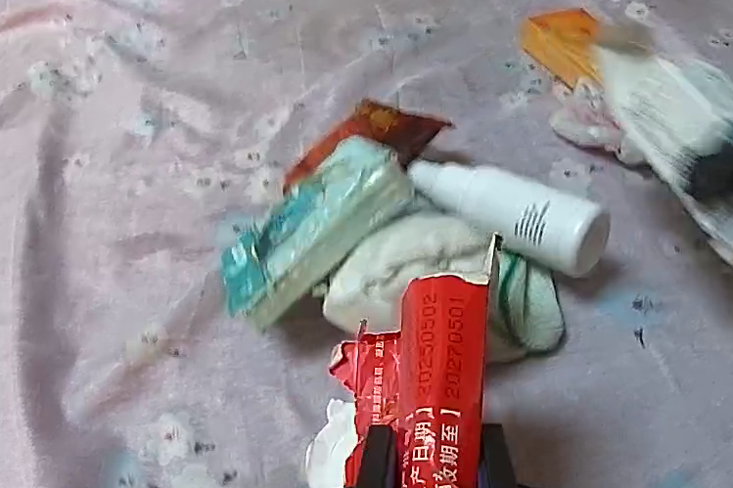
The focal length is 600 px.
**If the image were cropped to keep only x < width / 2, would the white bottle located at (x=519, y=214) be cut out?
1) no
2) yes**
2

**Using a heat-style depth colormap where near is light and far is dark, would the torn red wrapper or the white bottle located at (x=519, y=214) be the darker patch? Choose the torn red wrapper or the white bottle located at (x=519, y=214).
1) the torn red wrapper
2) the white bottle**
2

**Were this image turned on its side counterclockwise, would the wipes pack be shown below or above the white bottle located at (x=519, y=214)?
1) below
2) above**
1

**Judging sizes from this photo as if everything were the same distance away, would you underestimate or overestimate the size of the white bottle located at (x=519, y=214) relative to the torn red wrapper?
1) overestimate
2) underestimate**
2

